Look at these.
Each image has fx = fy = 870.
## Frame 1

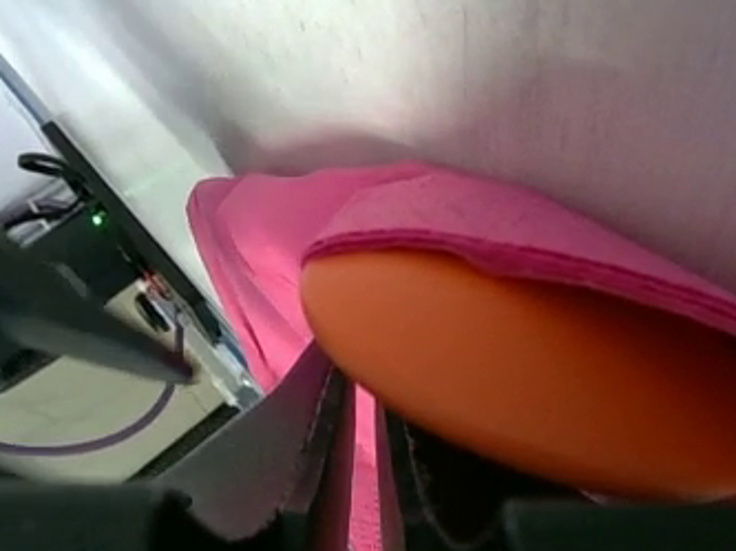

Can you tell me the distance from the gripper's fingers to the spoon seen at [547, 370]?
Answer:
7.0 centimeters.
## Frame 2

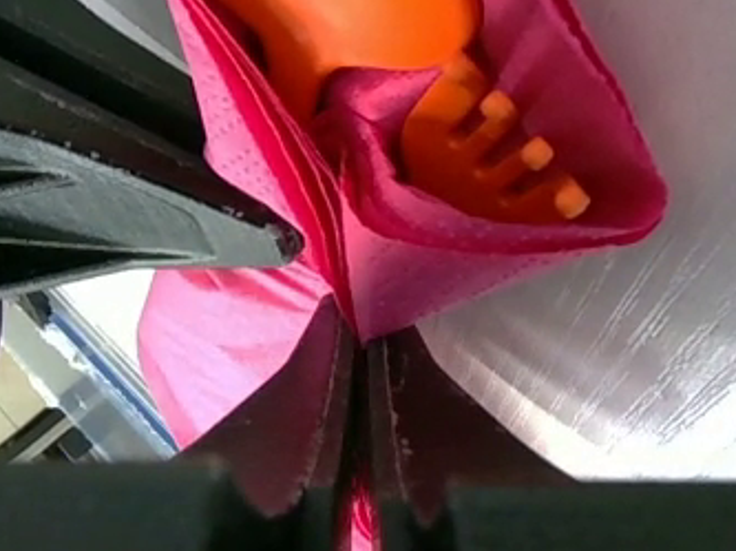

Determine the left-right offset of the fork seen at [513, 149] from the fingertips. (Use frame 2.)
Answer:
Right by 1.7 centimeters.
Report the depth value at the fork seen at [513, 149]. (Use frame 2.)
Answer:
9.5 centimeters.
